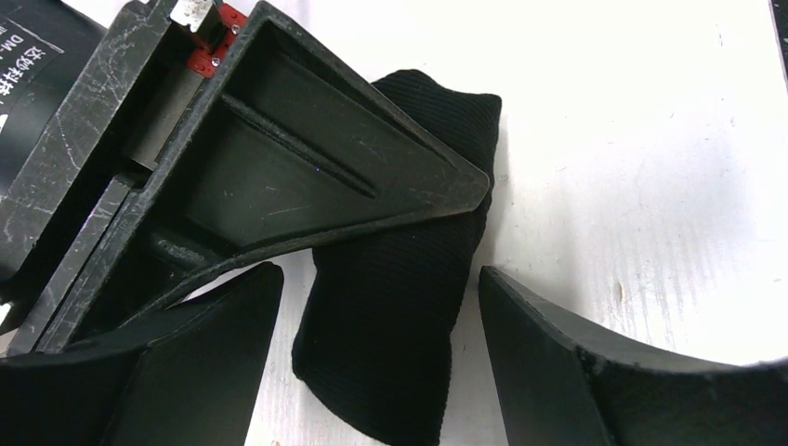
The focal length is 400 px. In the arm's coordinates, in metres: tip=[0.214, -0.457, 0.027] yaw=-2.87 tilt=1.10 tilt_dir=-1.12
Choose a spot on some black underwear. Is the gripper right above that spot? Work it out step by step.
Black underwear: at (390, 325)
Spot straight below the gripper: (377, 273)
Error right in the image ≈ 0.015 m
Error up in the image ≈ -0.017 m
Image right, in the arm's axes = (cos(yaw), sin(yaw)) = (cos(-2.87), sin(-2.87)) = (-0.963, -0.268)
Image up, in the arm's axes = (-sin(yaw), cos(yaw)) = (0.268, -0.963)
Move = error right × image right + error up × image up = 0.015 × (-0.963, -0.268) + (-0.017) × (0.268, -0.963) = (-0.019, 0.012) m
Target = tip + move = (0.214, -0.457) + (-0.019, 0.012) = (0.195, -0.445) m
Distance to move = √((-0.019)² + 0.012²) = 0.022 m
Lined up (within 0.02 m)? 0.022 ≥ 0.02, so no
